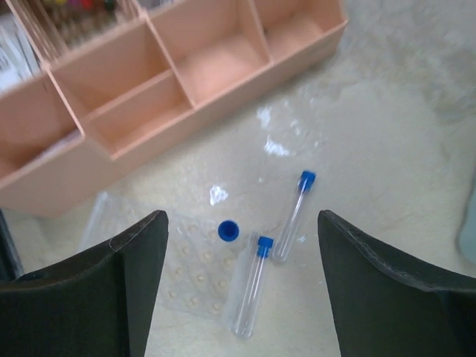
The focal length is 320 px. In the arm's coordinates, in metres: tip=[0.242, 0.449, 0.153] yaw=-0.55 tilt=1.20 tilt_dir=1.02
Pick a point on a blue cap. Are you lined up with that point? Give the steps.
Blue cap: at (227, 227)
Spot straight below the gripper: (244, 248)
Offset right in the image ≈ -0.010 m
Offset up in the image ≈ 0.005 m
Image right, in the arm's axes = (cos(yaw), sin(yaw)) = (cos(-0.55), sin(-0.55)) = (0.853, -0.523)
Image up, in the arm's axes = (-sin(yaw), cos(yaw)) = (0.523, 0.853)
Move = offset right * image right + offset up * image up = -0.010 * (0.853, -0.523) + 0.005 * (0.523, 0.853) = (-0.006, 0.009) m
New position = tip + move = (0.242, 0.449) + (-0.006, 0.009) = (0.236, 0.458) m
Distance to move = sqrt((-0.006)^2 + 0.009^2) = 0.011 m
Lined up (within 0.02 m)? 0.011 < 0.02, so yes
